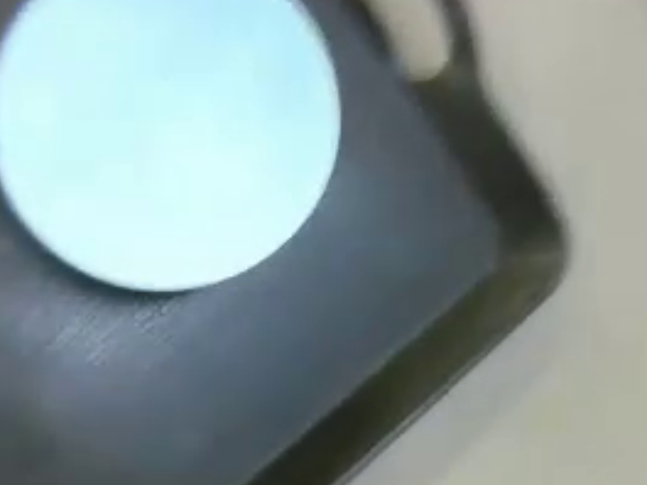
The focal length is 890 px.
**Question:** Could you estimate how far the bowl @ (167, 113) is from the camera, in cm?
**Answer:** 28.1 cm

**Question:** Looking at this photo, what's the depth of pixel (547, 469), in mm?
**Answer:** 378 mm

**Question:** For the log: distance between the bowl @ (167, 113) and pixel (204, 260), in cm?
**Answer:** 4.8 cm

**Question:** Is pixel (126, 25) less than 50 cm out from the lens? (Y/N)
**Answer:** Y

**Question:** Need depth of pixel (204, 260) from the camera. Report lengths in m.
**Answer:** 0.278 m

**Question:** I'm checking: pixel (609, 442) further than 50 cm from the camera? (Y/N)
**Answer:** N

